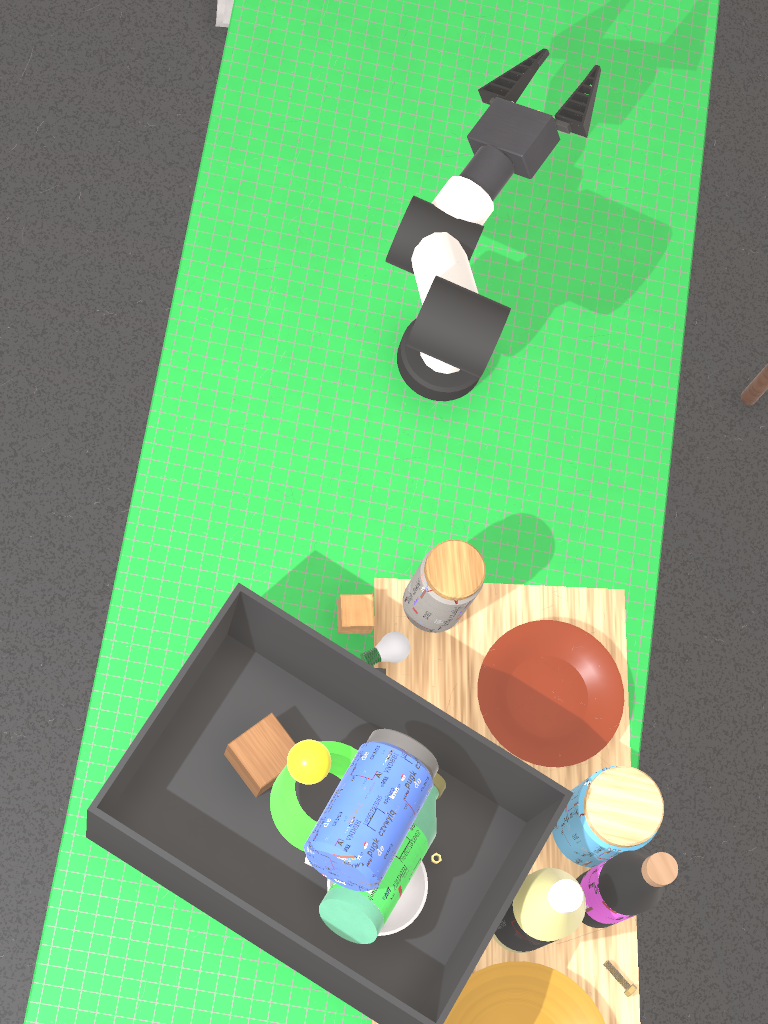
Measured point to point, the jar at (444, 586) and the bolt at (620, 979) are 0.4 meters apart.
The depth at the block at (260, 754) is 1.9 meters.
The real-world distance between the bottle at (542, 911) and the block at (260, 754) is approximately 0.3 meters.
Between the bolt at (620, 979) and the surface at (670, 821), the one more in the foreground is the bolt at (620, 979).
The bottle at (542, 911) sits 1.8 meters from the camera.
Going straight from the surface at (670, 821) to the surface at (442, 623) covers 1.1 meters.
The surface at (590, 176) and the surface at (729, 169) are 1.2 meters apart.
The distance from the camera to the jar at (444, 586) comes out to 1.9 meters.
